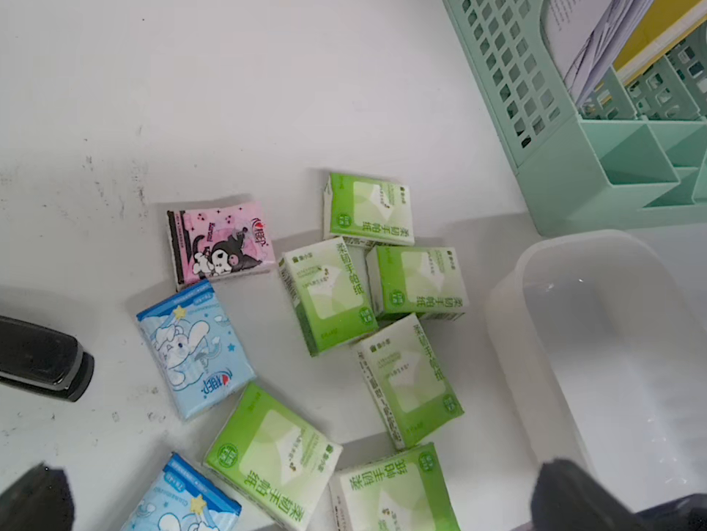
- the mint green lattice organizer at column 510, row 25 distance from lens: 51.1 cm
- camera-to-pixel column 221, row 127 distance: 42.7 cm
- depth at pixel column 524, row 171: 51.4 cm
- farther from viewpoint pixel column 505, row 157 vs the box at column 505, row 335: Pixel column 505, row 157
